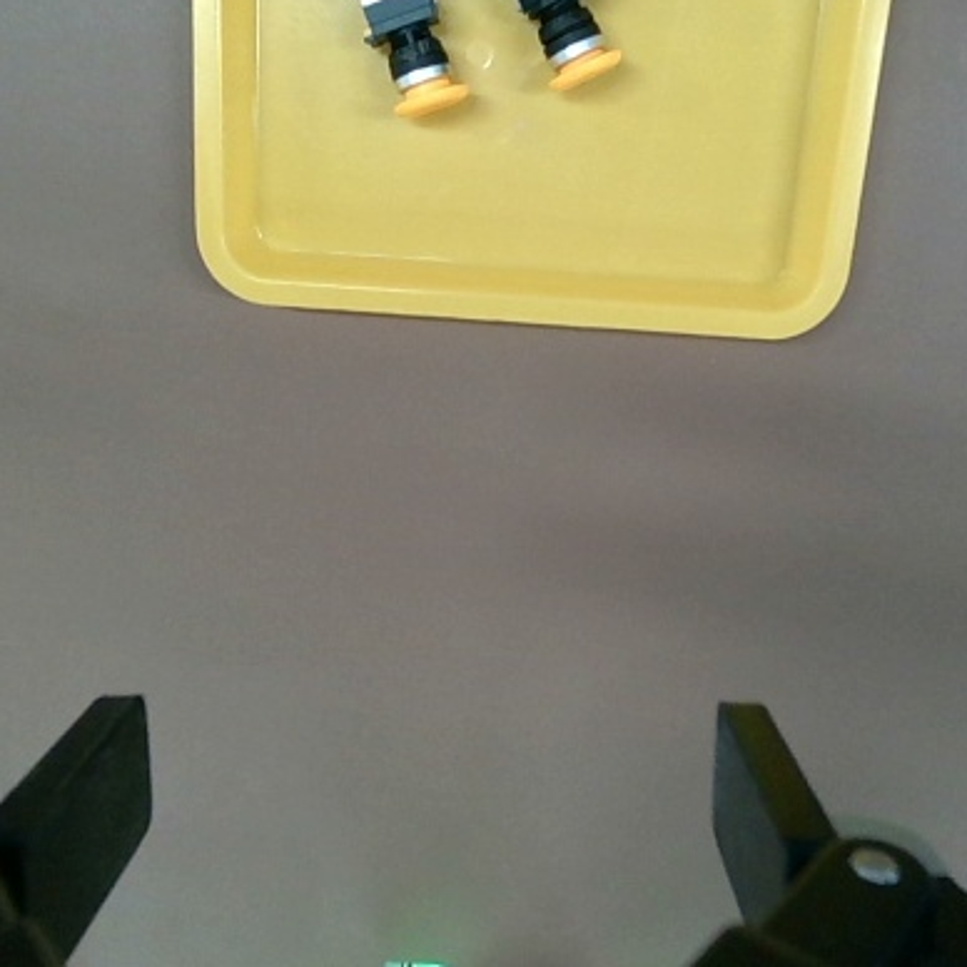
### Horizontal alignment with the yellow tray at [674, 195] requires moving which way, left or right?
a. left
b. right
b.

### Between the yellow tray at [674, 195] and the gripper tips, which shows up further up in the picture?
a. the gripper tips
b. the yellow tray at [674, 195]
b.

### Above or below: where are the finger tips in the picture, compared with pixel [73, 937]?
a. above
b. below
a.

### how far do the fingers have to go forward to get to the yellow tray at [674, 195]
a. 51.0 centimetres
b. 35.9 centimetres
b.

